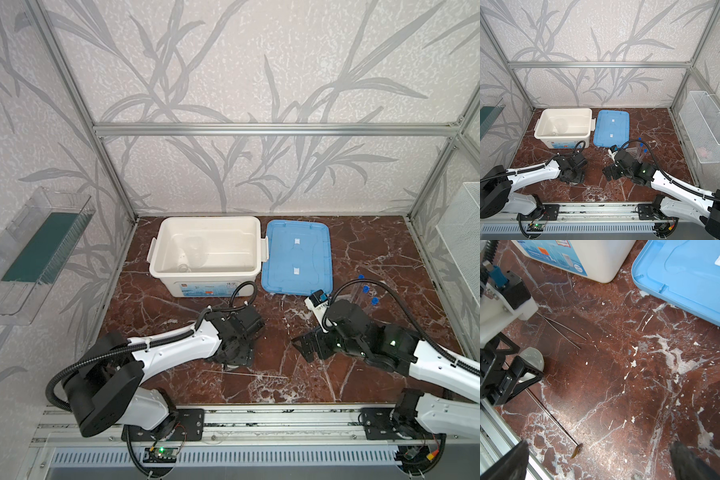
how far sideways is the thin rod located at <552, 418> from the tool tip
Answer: Something like 0.08m left.
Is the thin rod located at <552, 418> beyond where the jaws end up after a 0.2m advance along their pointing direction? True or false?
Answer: false
